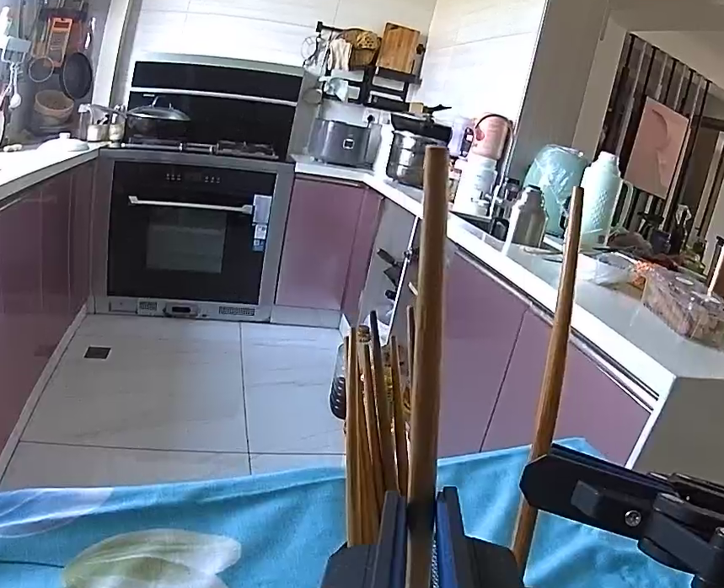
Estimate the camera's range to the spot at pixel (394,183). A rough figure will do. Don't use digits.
Two hundred nine centimetres
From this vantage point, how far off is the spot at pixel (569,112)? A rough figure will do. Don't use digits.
One hundred seventy-three centimetres
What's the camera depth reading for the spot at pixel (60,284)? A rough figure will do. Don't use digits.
One hundred seventy-six centimetres
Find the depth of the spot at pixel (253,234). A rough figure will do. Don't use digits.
Two hundred thirty-one centimetres
